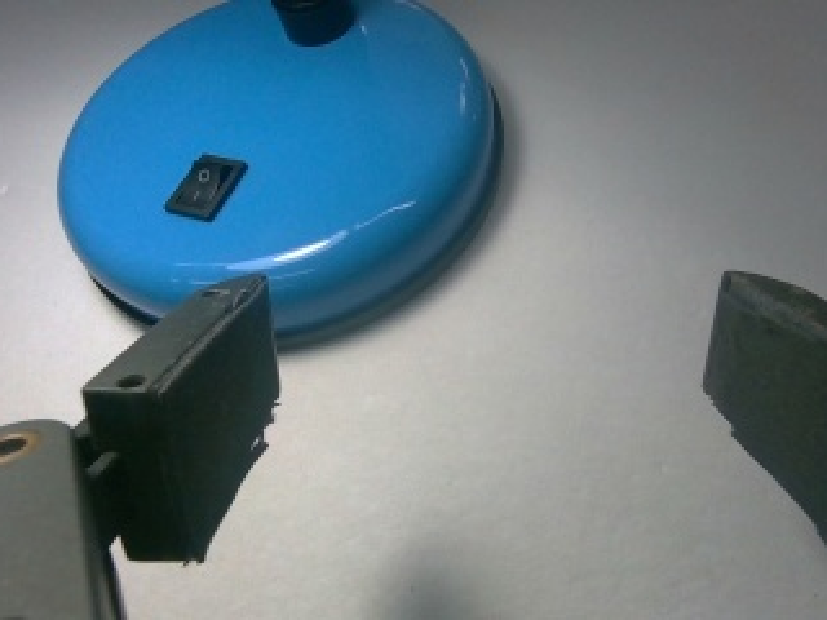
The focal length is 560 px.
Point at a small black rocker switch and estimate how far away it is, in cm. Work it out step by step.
Location: (208, 187)
Edge pixels: (186, 215), (227, 158)
Apparent size = sqrt((227 - 186)^2 + (215 - 158)^2) = 70 px
True size: about 2.0 cm
Depth = focal length * true size / apparent size = 560 * 2.0 / 70 = 16.0 cm
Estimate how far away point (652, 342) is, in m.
0.147
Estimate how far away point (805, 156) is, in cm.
17.3
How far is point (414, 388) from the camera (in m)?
0.147
